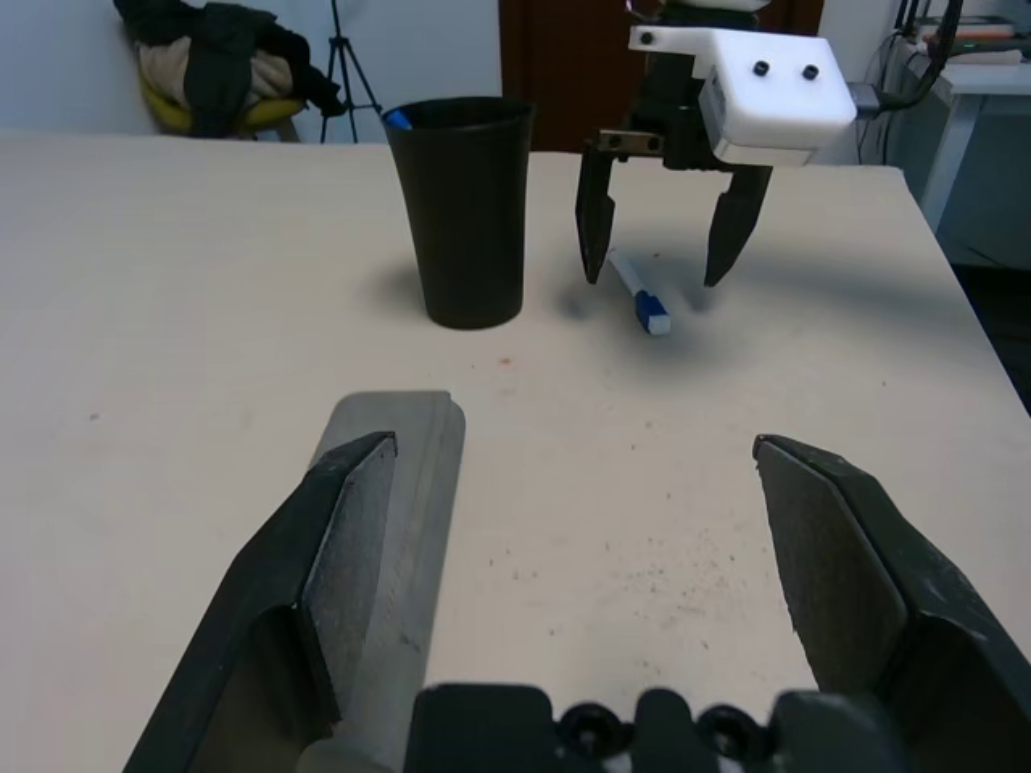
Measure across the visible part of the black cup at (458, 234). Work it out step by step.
True size ~ 13.1 cm
Edge pixels: (458, 99), (458, 327)
Size in pixels = 327 - 99 = 228 px
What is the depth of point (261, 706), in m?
0.071
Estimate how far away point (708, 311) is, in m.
0.372
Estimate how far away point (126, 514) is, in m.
0.258
